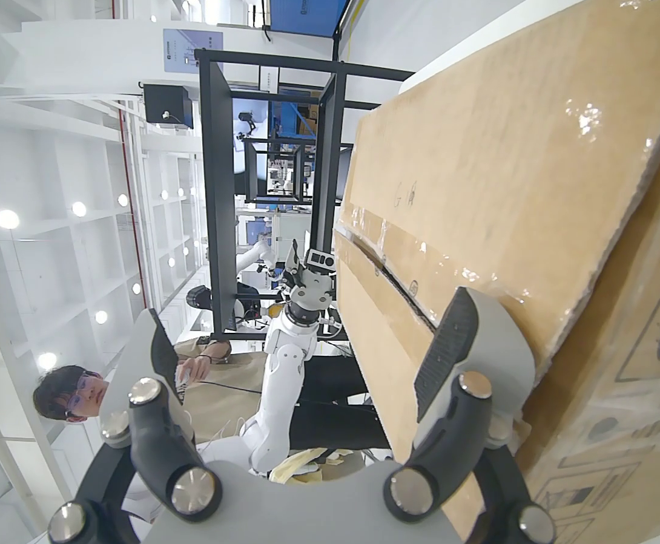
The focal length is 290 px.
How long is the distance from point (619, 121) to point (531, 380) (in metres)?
0.067

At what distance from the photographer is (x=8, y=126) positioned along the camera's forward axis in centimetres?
279.2

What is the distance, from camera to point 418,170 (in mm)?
173

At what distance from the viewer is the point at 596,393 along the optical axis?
0.252ft

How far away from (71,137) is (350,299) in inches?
206.82

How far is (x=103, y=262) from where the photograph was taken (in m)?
4.266

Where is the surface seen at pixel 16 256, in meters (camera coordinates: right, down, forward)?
(-3.416, -0.165, 2.886)

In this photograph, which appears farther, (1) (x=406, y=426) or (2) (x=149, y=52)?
(2) (x=149, y=52)

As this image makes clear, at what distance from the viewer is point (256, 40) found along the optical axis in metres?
3.006

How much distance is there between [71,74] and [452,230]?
4.218 meters

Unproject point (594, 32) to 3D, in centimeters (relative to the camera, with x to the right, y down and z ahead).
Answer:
(7.0, -6.3, 7.2)

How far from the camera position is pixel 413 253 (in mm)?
170

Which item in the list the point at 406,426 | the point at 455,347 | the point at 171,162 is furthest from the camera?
the point at 171,162

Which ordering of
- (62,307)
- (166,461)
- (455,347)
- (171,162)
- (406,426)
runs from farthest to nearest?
(171,162)
(62,307)
(406,426)
(455,347)
(166,461)

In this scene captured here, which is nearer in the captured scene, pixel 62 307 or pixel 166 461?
pixel 166 461

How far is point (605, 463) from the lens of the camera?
0.313ft

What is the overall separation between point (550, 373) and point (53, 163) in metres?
5.084

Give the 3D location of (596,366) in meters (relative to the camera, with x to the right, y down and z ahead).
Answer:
(0.069, 0.025, 0.074)

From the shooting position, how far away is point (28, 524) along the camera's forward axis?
96.59 inches

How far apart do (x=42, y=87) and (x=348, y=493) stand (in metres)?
4.364

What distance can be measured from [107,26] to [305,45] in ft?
6.588

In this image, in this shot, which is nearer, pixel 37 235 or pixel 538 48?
pixel 538 48

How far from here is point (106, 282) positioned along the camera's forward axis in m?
4.307
